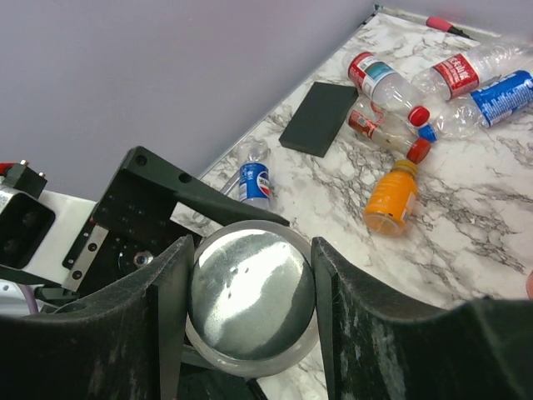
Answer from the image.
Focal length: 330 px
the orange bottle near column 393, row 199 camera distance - 0.472 m.
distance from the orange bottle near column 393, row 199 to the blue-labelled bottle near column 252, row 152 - 0.331 m.
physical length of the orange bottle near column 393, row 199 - 0.127 m.
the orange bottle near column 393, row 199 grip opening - 0.061 m.
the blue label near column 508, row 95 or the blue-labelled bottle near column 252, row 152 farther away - The blue-labelled bottle.
